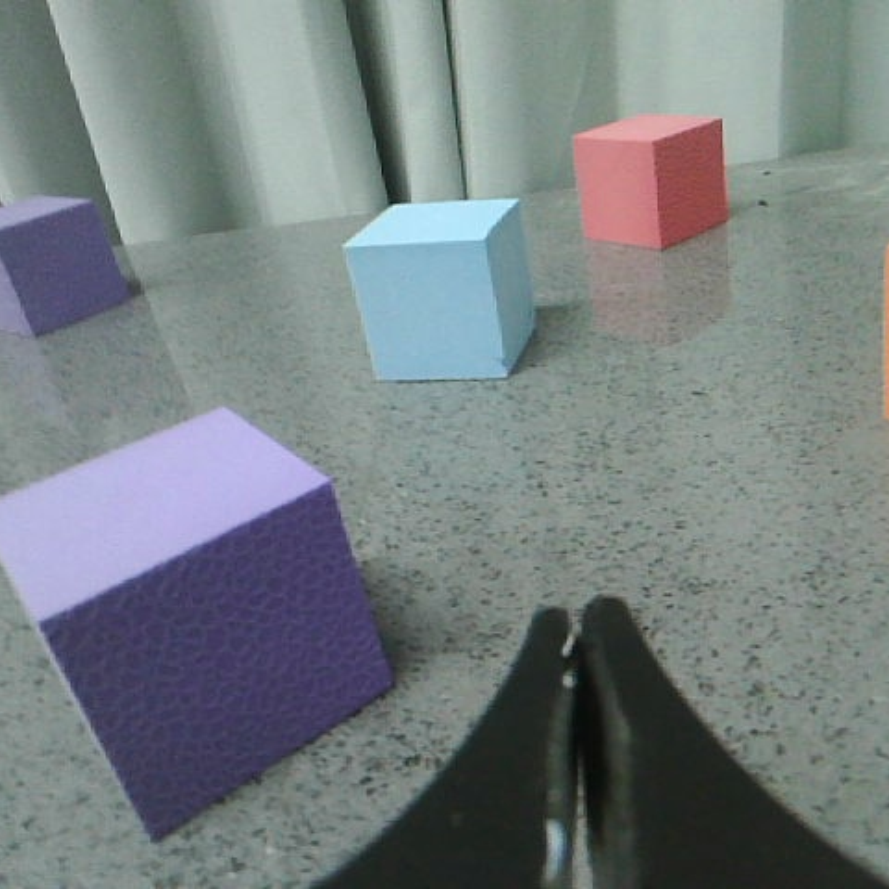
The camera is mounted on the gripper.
Q: If this photo were flipped upside down, would the pebbly-textured sky-blue foam cube located at 439,269 appear below the purple cube located at 180,565?
A: Yes
Q: If this image were projected onto a thin screen and watched from in front of the screen, would the purple cube located at 180,565 appear to the right or left of the pebbly-textured sky-blue foam cube located at 439,269?
A: Left
Q: Suppose someone insists the purple cube located at 180,565 is not farther from the camera than the pebbly-textured sky-blue foam cube located at 439,269. Are they right or wrong?
A: Right
Q: To avoid crossing, the arm entering from the image's right edge should take which object, the purple cube located at 180,565 or the pebbly-textured sky-blue foam cube located at 439,269?
A: The pebbly-textured sky-blue foam cube
Q: Stretching a string straight from the camera to each, which of the pebbly-textured sky-blue foam cube located at 439,269 or the purple cube located at 180,565 needs more string?
A: The pebbly-textured sky-blue foam cube
Q: Taking the top-left corner as the origin, which would have the minimum y pixel coordinate, the purple cube located at 180,565 or the pebbly-textured sky-blue foam cube located at 439,269?
A: The pebbly-textured sky-blue foam cube
